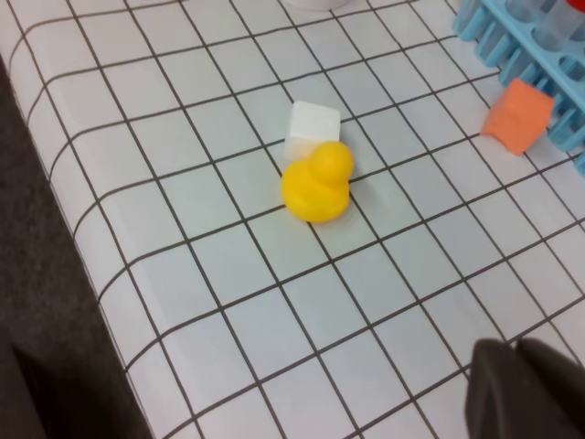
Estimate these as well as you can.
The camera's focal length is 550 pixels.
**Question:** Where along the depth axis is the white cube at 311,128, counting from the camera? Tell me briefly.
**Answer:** Looks like 0.363 m.

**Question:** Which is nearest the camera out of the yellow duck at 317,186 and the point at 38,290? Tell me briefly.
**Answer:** The yellow duck at 317,186, it seems.

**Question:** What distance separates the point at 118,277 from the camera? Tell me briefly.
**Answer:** I'd say 0.322 m.

